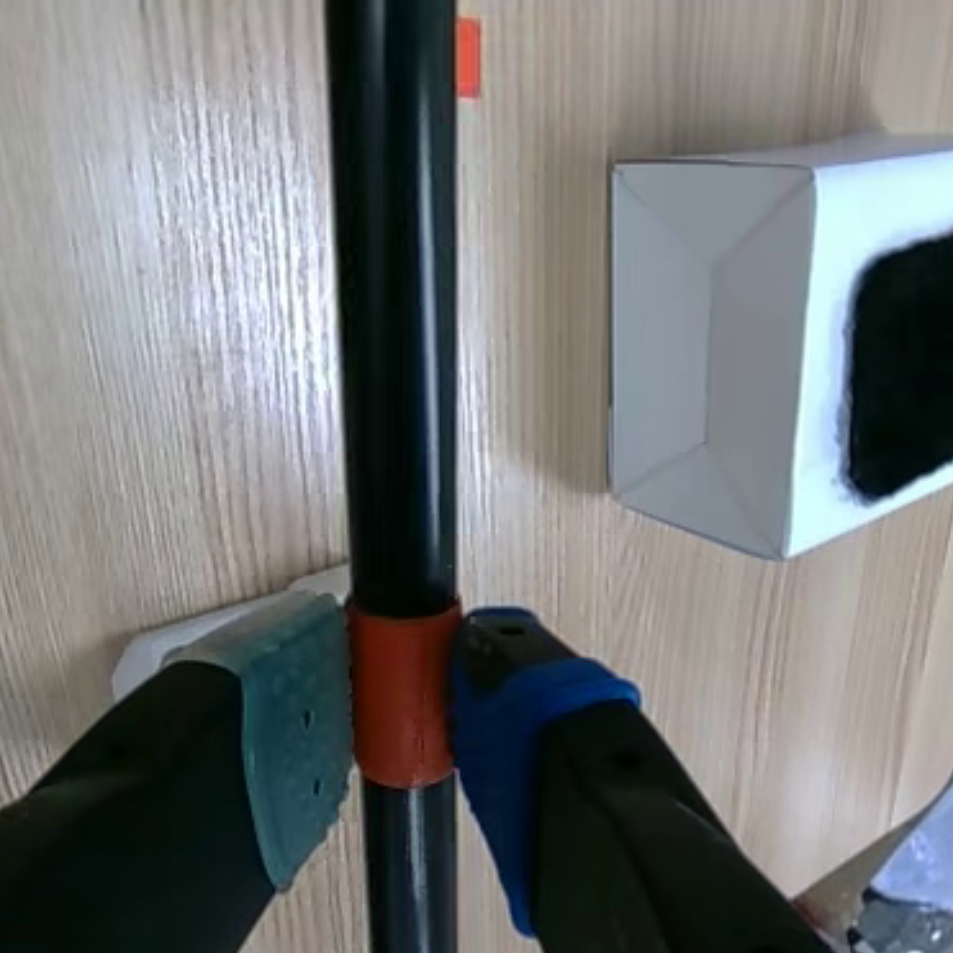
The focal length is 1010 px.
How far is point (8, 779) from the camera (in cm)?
26.5
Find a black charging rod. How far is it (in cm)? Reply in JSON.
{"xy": [396, 309], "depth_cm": 10.1}
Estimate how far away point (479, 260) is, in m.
0.30
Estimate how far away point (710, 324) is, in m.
0.30
